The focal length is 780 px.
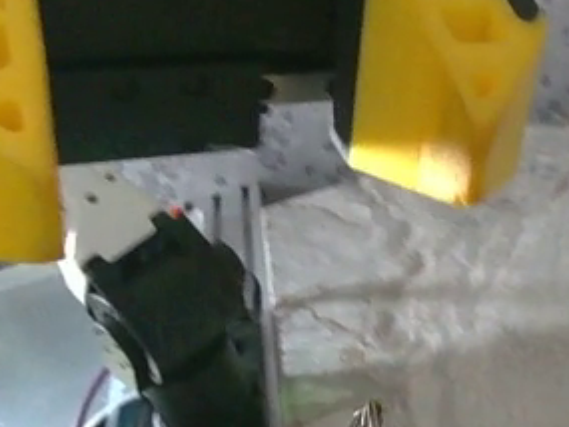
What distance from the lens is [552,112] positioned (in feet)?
2.598

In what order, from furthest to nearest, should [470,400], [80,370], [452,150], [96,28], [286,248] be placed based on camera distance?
1. [286,248]
2. [80,370]
3. [470,400]
4. [96,28]
5. [452,150]

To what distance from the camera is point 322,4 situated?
7.11 inches

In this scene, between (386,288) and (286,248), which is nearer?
(386,288)

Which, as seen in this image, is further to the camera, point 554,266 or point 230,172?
point 230,172

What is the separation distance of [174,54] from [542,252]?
0.458 metres

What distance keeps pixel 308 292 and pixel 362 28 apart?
47.2cm

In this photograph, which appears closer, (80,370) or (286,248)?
(80,370)

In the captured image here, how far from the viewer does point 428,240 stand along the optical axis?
63.2 cm

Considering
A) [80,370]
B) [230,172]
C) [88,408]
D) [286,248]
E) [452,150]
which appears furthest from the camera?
[230,172]

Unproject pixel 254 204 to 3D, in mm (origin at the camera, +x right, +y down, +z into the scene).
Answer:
(-28, -9, 770)

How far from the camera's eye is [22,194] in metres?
0.105

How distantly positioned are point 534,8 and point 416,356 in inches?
16.23

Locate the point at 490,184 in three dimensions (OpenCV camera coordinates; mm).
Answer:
(34, -5, 126)

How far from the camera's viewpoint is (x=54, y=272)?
0.773 m

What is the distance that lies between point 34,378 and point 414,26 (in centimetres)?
57.3

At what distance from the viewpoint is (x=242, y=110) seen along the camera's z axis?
0.188 meters

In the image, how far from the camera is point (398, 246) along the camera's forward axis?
63.7 cm

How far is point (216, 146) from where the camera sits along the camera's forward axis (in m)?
0.191

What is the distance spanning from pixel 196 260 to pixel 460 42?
0.342m

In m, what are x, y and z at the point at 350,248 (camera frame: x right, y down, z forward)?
(0.056, 0.029, 0.659)

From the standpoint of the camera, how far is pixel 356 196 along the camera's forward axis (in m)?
0.723

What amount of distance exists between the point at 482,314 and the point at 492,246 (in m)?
0.077
